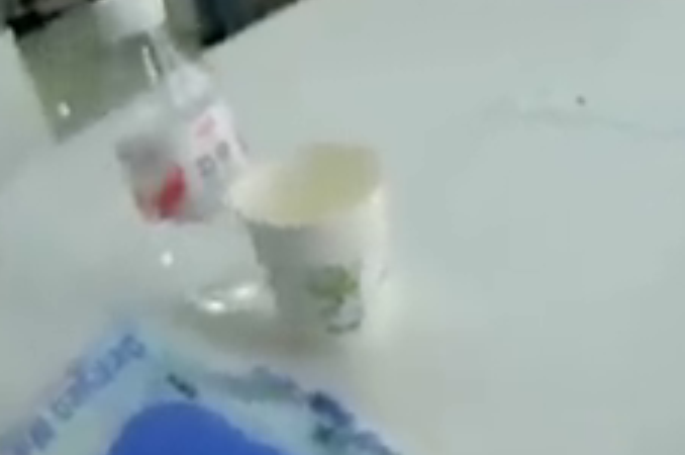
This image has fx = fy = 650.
Prompt: Suppose two copies of the bottle at 180,150 slid sideways at the same speed in opposite directions. Which way, left or right, is the one that exits the photo last going? Answer in JSON.
Response: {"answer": "right"}

Prompt: Suppose the frame were flipped horizontally; would the bottle at 180,150 then be rightward of the white paper cup? Answer in JSON.
Response: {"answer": "yes"}

